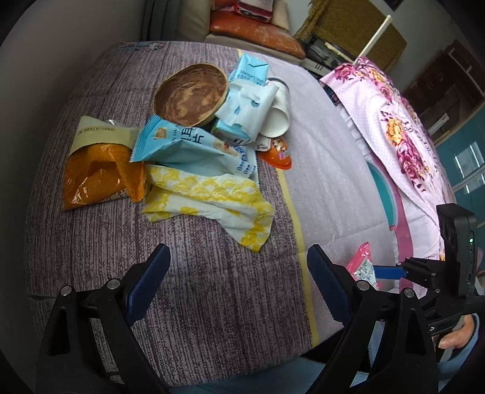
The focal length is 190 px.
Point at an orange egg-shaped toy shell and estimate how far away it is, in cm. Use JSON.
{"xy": [277, 152], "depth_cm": 23.1}
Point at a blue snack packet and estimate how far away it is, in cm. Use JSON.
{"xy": [178, 145], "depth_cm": 15.3}
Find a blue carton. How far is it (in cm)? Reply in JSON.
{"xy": [251, 72], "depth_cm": 18.6}
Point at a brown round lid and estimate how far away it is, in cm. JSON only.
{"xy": [191, 93], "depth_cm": 22.4}
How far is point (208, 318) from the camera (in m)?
0.145
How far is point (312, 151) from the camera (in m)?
0.280
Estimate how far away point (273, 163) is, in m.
0.239
